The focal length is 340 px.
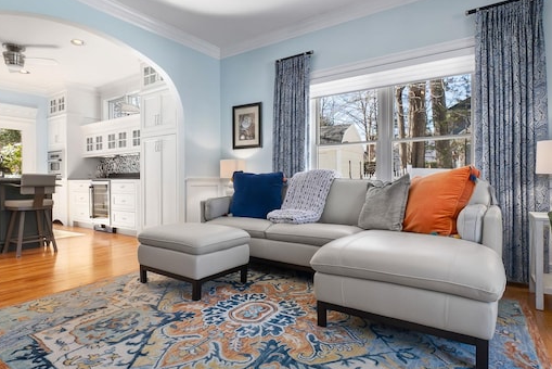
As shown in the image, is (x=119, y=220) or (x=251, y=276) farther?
(x=119, y=220)

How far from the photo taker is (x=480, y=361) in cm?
151

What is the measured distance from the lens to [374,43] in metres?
3.50

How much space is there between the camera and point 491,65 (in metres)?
2.85

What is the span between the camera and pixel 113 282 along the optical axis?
8.91ft

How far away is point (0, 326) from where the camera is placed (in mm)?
1896

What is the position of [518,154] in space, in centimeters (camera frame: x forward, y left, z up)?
(272, -189, 23)

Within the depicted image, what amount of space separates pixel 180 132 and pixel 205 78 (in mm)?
842

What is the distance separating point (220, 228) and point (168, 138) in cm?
225

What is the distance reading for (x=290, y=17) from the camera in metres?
3.77

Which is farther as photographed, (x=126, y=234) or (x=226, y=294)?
(x=126, y=234)

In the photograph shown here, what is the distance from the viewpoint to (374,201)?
278 cm

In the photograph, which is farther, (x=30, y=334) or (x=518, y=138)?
(x=518, y=138)

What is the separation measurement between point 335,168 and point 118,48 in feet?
10.9

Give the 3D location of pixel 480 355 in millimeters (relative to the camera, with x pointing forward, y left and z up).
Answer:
(1512, -888, -744)

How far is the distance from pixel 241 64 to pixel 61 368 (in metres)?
3.87

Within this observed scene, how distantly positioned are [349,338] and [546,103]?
235 centimetres

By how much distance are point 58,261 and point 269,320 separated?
106 inches

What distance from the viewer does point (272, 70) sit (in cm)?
418

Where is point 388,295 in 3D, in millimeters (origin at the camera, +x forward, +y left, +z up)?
(1703, -556, -552)

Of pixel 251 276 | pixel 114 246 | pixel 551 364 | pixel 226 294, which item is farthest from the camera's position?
pixel 114 246

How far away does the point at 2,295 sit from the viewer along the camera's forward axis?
241 centimetres

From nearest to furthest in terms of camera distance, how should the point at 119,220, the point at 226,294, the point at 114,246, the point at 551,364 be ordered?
the point at 551,364 → the point at 226,294 → the point at 114,246 → the point at 119,220
